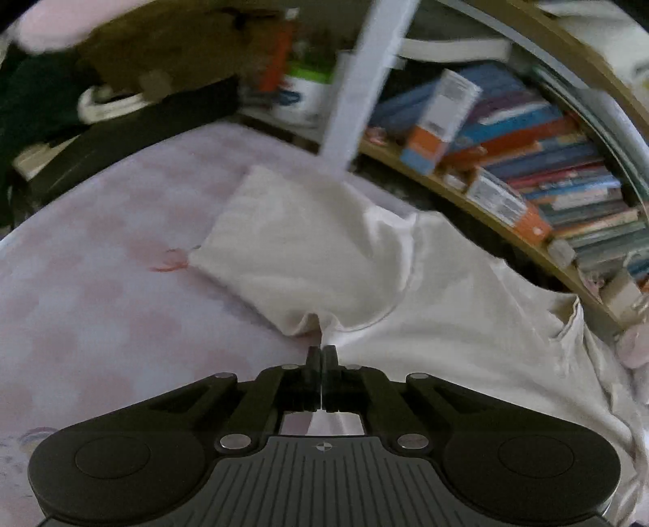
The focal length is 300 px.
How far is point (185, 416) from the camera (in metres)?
0.065

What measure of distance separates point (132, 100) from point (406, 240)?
33.9 cm

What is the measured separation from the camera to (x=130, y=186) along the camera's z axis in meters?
0.244

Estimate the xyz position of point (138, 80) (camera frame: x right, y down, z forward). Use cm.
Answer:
(-21.5, -22.6, 24.4)

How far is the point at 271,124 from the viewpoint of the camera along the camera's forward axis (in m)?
0.433

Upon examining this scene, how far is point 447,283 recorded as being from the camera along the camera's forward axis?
22.4 cm

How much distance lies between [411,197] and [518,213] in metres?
0.163

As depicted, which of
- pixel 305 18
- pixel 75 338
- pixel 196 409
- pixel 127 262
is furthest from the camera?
pixel 305 18

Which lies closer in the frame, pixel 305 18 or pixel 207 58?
pixel 207 58

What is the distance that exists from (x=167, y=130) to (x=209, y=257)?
22.3cm

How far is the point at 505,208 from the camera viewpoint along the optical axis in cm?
36.4

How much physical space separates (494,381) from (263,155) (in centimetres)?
34.1

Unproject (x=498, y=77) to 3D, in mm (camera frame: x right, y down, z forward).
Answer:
(241, -281, 305)

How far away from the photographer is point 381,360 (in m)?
0.181

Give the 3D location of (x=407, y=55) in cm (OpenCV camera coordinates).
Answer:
(10.1, -27.9, 29.6)

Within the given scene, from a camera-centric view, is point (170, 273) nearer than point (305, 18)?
Yes

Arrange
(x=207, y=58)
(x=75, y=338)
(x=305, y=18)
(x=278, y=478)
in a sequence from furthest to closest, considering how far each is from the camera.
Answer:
(x=305, y=18) > (x=207, y=58) > (x=75, y=338) > (x=278, y=478)

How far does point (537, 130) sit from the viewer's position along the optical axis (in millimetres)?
321

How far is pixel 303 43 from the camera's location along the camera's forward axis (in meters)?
0.423

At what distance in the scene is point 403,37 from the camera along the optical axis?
0.289 m

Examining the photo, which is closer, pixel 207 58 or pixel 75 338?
pixel 75 338

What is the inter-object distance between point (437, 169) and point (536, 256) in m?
0.197

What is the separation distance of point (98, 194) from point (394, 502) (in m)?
0.316
